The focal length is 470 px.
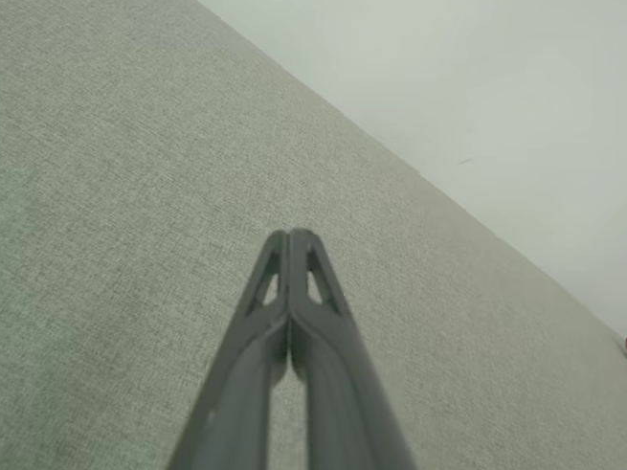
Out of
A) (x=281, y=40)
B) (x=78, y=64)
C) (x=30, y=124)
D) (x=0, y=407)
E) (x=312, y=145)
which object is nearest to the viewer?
(x=0, y=407)

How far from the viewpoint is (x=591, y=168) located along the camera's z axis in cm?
68.3

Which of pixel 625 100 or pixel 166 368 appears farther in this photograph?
pixel 625 100

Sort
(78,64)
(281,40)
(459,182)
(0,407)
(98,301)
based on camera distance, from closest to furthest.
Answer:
(0,407) < (98,301) < (78,64) < (281,40) < (459,182)

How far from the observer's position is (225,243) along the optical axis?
0.232 m

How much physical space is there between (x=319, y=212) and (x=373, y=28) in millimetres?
390

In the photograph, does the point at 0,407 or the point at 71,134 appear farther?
the point at 71,134

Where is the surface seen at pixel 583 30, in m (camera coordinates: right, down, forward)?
(0.332, -0.252, 0.578)

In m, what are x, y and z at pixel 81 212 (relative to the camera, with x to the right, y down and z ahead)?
(-0.099, -0.010, 0.192)

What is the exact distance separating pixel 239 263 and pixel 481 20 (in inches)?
20.06

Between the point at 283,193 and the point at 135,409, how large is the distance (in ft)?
0.522

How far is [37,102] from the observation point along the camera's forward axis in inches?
8.39

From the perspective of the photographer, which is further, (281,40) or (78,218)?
(281,40)

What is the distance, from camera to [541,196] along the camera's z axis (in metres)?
0.717

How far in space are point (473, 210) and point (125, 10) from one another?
584 millimetres

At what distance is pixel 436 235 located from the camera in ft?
1.317

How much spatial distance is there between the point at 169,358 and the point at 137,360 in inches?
0.51

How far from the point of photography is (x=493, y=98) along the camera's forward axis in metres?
0.634

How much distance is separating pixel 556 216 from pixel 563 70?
23.0cm

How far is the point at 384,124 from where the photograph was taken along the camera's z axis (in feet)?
2.190

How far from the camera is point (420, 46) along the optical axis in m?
0.601

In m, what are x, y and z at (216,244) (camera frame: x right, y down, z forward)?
(-0.048, 0.005, 0.228)

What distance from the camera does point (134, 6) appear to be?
0.333m
